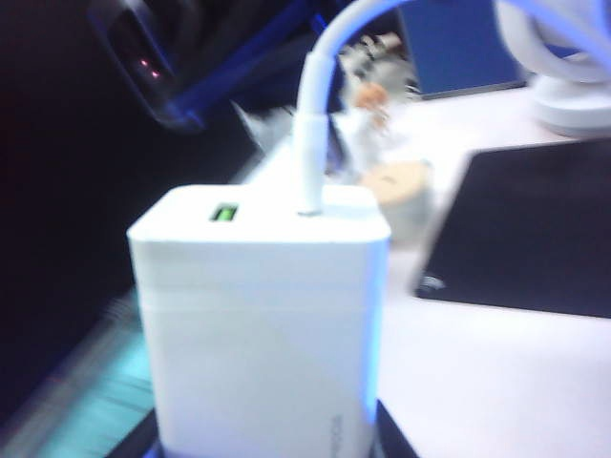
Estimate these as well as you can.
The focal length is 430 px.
**Is it more than 100 mm from the camera to pixel (x=330, y=315)?**
no

**Is pixel (x=121, y=47) further back in the scene than pixel (x=45, y=136)?**
no

**Straight-line distance, pixel (x=45, y=136) to pixel (x=580, y=442)? Tell me briefly.**
Estimated: 479 mm.

